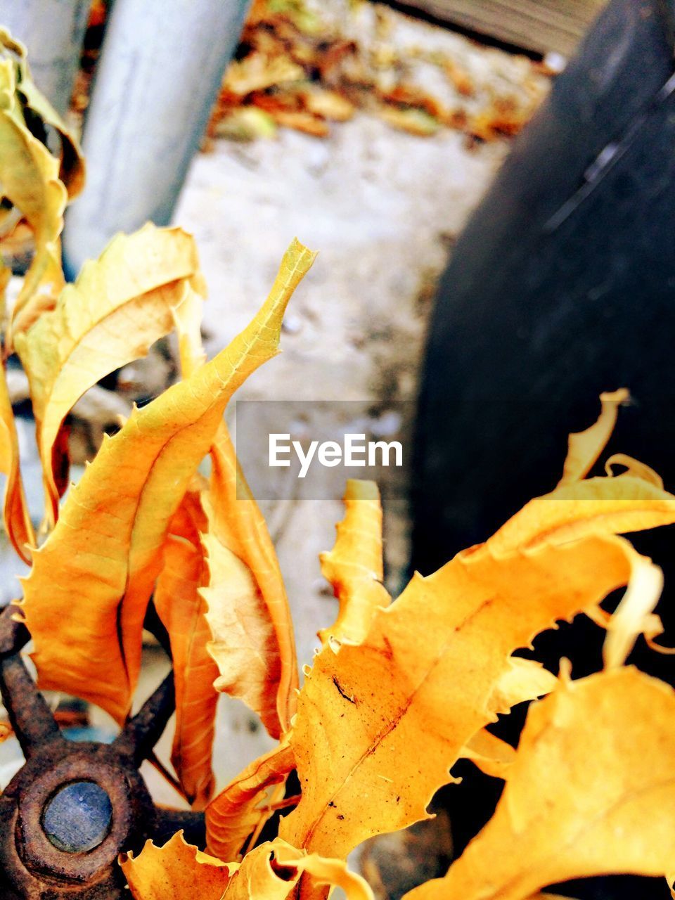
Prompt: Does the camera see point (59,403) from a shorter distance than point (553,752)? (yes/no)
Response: no

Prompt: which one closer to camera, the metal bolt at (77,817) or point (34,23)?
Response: the metal bolt at (77,817)

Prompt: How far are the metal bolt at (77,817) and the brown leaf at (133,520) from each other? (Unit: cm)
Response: 5.4 centimeters

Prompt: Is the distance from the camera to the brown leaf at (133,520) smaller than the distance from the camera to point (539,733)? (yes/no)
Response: no

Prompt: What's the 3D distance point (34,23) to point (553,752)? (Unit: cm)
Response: 21.1 centimeters

